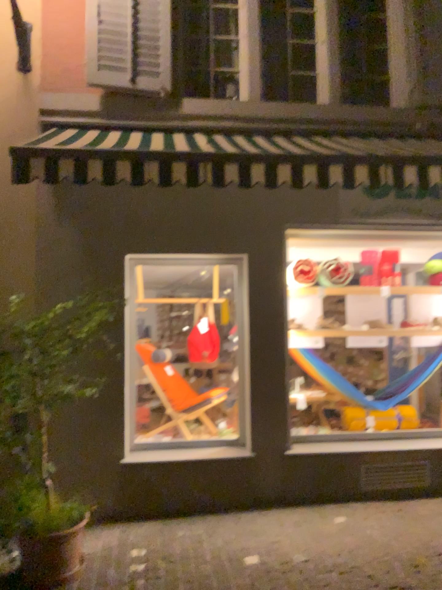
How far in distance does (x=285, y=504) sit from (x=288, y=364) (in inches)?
47.7

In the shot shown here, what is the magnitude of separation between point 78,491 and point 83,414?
601mm

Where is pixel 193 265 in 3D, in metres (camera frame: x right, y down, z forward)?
(-0.24, -0.21, 4.41)

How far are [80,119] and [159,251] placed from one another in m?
1.33

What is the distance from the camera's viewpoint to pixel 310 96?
476cm

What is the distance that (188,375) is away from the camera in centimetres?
478

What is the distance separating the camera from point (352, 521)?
395 centimetres

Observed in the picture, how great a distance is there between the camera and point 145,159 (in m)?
3.12

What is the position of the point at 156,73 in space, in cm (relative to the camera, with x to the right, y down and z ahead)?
(-56, -188, 435)

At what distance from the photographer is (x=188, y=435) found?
4566mm

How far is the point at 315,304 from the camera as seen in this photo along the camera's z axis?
16.3ft

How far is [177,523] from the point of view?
3.93 meters

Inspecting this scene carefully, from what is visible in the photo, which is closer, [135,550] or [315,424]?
[135,550]

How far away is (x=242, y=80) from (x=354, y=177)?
74.1 inches

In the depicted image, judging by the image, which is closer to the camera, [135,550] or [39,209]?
[135,550]

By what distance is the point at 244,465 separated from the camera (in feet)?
14.1

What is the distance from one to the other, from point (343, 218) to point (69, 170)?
8.50 ft

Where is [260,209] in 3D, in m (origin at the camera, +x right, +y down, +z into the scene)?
(0.36, -0.71, 4.47)

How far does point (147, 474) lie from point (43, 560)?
3.58ft

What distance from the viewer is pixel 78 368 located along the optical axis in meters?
4.07
